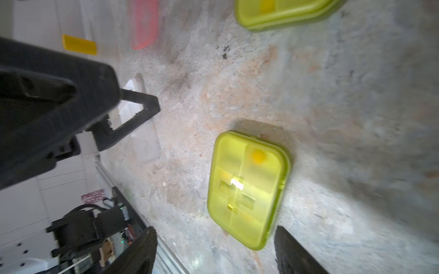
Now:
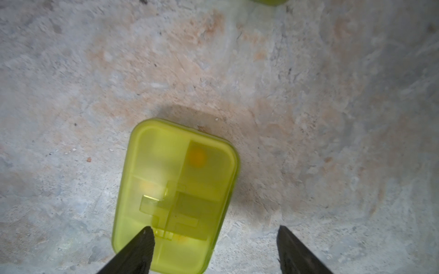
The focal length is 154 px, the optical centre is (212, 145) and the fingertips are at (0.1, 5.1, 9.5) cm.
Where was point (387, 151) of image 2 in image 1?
out of view
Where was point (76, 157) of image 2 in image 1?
[195, 153]
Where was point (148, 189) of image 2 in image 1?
[224, 176]
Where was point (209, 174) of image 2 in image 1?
[262, 171]
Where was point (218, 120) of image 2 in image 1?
[276, 129]
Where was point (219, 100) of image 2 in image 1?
[277, 112]
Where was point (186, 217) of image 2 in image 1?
[247, 201]
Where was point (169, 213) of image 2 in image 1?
[235, 194]
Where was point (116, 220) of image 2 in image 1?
[209, 193]
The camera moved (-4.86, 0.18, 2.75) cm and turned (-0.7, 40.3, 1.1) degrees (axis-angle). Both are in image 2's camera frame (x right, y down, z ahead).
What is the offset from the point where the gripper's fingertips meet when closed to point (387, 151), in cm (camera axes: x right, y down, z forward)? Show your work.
Match in image 1: out of view, so can't triangulate
Depth by eye ≈ 11.2 cm
Right of the camera = (x - centre x) · depth / focal length = (387 - 212) · 11.2 / 154 = 12.7 cm
Down from the camera = (y - centre y) · depth / focal length = (151 - 145) · 11.2 / 154 = 0.4 cm
Offset = (right, down, depth) - fingertips = (12.7, 0.4, 11.2) - (0.1, 5.1, 9.5) = (12.6, -4.7, 1.7) cm
Between the fingers? no
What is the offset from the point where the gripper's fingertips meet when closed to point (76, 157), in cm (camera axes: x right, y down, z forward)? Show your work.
Match in image 1: (195, 153)
Lens distortion: small
With the camera's turn undone = (195, 153) rotated by (0.7, -40.3, -1.1) degrees = (50, 156)
Disparity in x = 50 - 76 = -26 px
Pixels from centre = 50 - 212 = -162 px
Depth = (focal length · move right - pixels from centre · move ahead) / disparity = (154 · (-4.86) - (-162) · 2.75) / (-26) = (-748.44 - (-445.5)) / (-26) = -302.94 / (-26) = 11.7 cm
Right of the camera = (x - centre x) · depth / focal length = (76 - 212) · 11.7 / 154 = -10.3 cm
Down from the camera = (y - centre y) · depth / focal length = (157 - 145) · 11.7 / 154 = 0.9 cm
Offset = (right, down, depth) - fingertips = (-10.3, 0.9, 11.7) - (0.1, 5.1, 9.5) = (-10.4, -4.2, 2.2) cm
Between the fingers? no
